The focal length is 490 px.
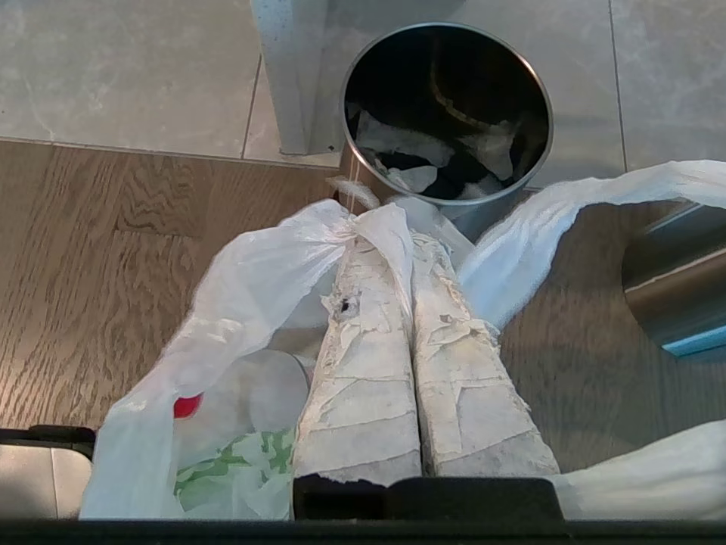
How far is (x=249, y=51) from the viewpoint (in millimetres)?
840

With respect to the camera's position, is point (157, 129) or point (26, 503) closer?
point (26, 503)

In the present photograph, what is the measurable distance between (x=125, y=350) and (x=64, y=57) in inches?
20.69

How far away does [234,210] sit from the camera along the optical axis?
747mm

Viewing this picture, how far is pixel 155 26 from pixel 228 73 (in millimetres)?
165

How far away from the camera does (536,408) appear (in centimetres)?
69.3

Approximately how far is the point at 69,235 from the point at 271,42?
1.412 ft

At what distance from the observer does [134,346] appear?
0.679 m

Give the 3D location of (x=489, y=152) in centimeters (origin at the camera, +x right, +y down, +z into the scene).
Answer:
(14.7, -13.9, 57.0)

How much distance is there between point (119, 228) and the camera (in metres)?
0.729

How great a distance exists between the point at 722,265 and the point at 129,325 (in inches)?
31.15

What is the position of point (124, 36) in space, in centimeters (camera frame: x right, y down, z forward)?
(-41.5, -40.9, 83.7)

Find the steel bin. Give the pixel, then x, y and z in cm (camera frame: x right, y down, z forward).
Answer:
(448, 113), at (10.0, -18.7, 57.5)

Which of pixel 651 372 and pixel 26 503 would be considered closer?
pixel 26 503

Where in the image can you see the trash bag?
(232, 317)

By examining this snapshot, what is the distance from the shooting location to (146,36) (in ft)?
2.753

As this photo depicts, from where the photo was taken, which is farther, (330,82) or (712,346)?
(330,82)

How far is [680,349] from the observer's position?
2.367ft

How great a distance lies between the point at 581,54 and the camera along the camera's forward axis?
2.907 ft
